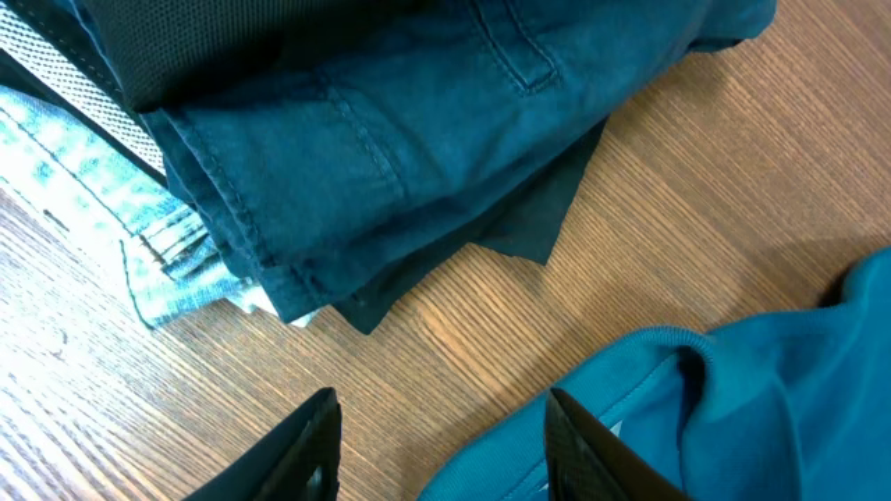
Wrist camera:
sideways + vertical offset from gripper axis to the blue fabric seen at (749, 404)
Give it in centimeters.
Right: 13.6 cm, then down: 7.8 cm
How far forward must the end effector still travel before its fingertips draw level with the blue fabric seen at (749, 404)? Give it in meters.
0.079 m
